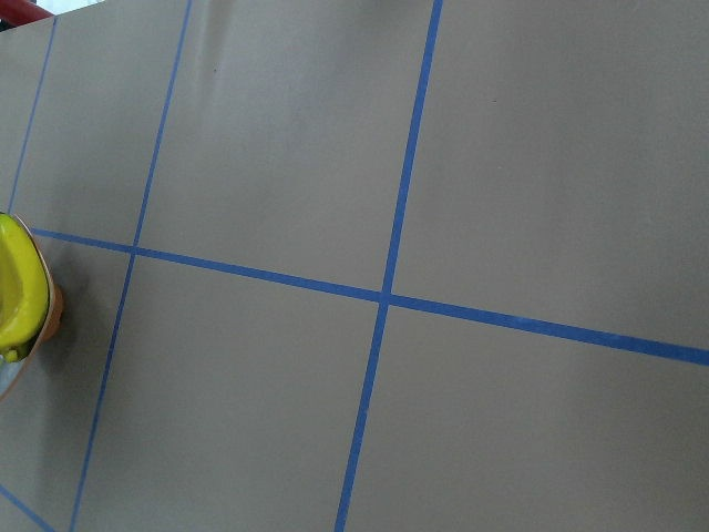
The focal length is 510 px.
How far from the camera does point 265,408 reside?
0.528 metres

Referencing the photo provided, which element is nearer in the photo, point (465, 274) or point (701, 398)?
point (701, 398)

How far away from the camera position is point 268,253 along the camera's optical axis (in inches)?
22.04

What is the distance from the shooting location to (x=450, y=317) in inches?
17.12

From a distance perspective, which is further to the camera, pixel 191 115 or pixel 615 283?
pixel 191 115

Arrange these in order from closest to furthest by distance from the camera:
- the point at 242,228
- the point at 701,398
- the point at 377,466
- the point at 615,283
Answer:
the point at 701,398 → the point at 615,283 → the point at 377,466 → the point at 242,228

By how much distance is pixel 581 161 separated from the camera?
398mm

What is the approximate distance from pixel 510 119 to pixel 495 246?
11.0 centimetres

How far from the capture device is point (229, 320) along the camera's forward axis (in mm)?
576

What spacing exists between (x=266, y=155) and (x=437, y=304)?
275mm

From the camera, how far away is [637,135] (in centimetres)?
37.9

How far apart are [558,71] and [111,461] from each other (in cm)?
67.0

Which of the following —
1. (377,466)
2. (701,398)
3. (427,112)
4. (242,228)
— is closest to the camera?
(701,398)

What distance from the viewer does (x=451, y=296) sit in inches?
17.24

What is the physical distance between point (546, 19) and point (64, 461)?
787 mm

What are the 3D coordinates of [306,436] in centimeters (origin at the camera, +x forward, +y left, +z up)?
(49.5, 4.7, -16.6)

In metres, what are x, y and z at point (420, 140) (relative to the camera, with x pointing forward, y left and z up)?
(0.479, -0.061, 0.116)

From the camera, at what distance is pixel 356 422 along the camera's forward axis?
0.468 m

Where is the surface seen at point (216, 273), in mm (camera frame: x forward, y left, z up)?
(599, 162, -11)

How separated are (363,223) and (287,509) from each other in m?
0.286

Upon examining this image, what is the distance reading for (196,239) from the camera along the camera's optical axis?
62.9 cm

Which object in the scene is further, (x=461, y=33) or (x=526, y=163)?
(x=461, y=33)

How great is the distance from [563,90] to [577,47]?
0.037 meters
